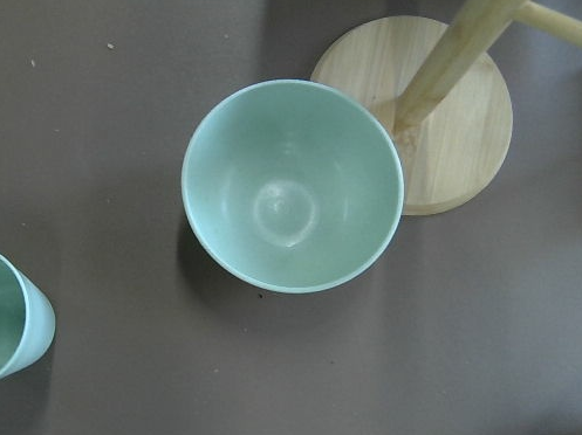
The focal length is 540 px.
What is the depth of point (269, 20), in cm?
40.8
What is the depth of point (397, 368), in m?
0.368
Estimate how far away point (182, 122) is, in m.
0.391
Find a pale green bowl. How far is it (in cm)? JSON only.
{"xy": [292, 175], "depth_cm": 38.0}
